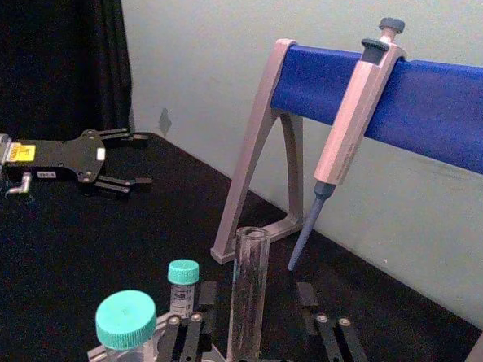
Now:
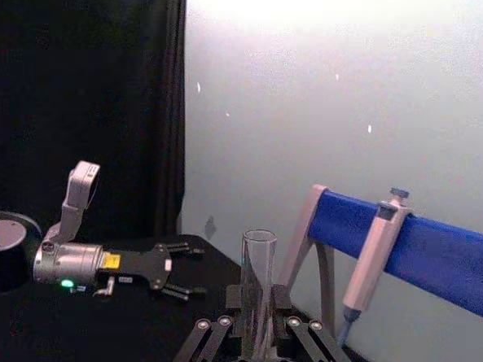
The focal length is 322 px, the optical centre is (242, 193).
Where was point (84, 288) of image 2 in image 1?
out of view
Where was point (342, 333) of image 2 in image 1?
[312, 215]
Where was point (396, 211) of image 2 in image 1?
[386, 50]
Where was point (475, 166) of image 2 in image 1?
out of view
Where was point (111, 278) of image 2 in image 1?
[27, 174]
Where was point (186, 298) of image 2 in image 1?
[127, 190]
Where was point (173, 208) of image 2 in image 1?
[122, 104]
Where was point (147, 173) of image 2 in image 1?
[82, 62]
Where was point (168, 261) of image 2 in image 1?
[100, 150]
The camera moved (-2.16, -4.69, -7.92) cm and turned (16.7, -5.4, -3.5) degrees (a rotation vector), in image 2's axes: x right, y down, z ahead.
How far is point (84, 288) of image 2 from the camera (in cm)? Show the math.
In image 1: out of view, so can't triangulate
Depth by eye ≈ 45.6 cm
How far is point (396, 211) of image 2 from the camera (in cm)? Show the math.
In image 1: (386, 50)
Lens distortion: small
Corrected for the turn = (386, 50) rotated by (-16.7, 5.4, 3.5) degrees = (417, 157)
Parallax in y = 157 - 211 = -54 px
Pixels from centre = 157 - 193 = -36 px
Depth = (focal length * move down - pixels from centre * move ahead) / parallax = (322 * (-4.69) - (-36) * (-7.92)) / (-54) = (-1510.18 - 285.12) / (-54) = -1795.3 / (-54) = 33.2 cm
